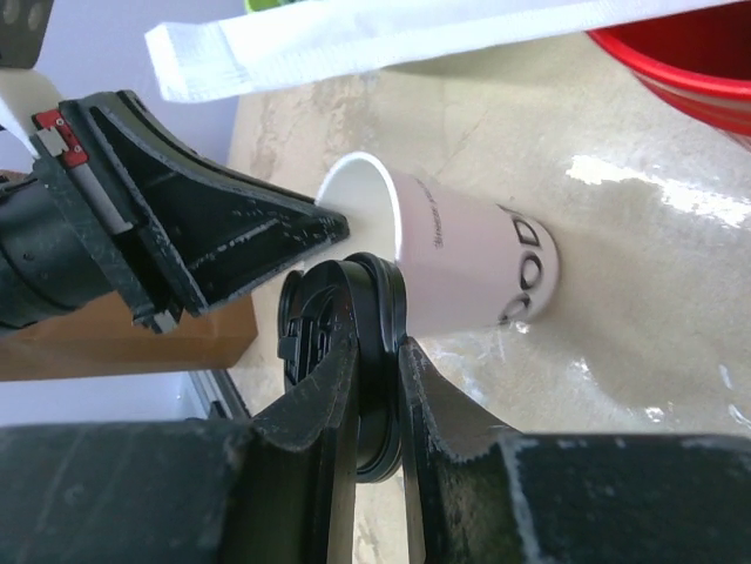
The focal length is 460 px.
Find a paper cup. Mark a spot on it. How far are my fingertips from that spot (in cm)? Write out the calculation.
Where the fingertips would meet: pixel (380, 344), depth ≈ 14.9 cm
Paper cup: pixel (475, 261), depth ≈ 20.1 cm
Forward = object depth − fingertip depth = 20.1 − 14.9 = 5.2 cm
Right of the fingertips ≈ 4.1 cm
Down from the fingertips ≈ -3.0 cm
Straight-line distance = √(forward² + right² + down²) = √(5.2² + 4.1² + (-3.0)²) = 7.3 cm
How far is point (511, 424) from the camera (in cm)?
26.9
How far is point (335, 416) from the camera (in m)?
0.082
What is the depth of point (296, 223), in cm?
22.5
